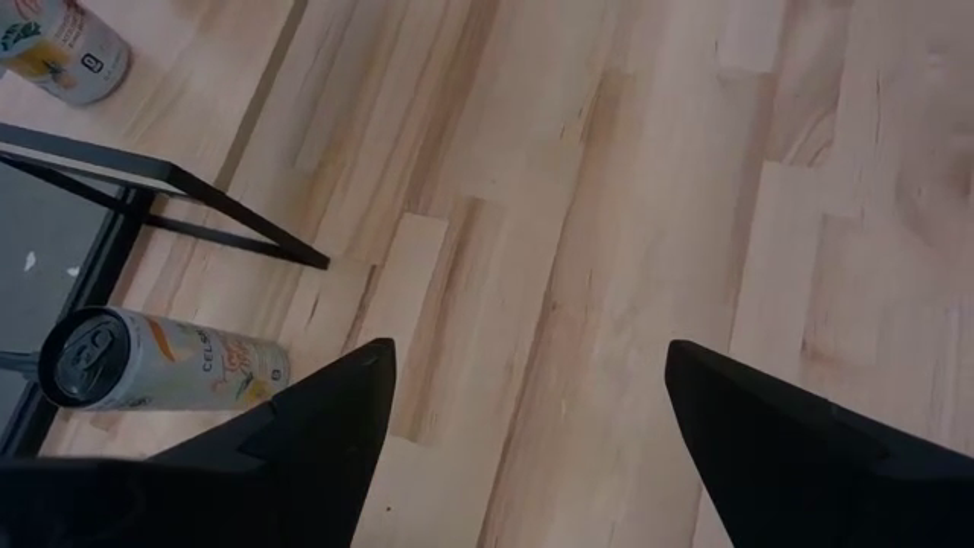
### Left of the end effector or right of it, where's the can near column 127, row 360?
Left

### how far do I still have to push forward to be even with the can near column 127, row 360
0.130 m

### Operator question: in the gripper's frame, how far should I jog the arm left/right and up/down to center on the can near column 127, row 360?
Left: 0.202 m; down: 0.073 m

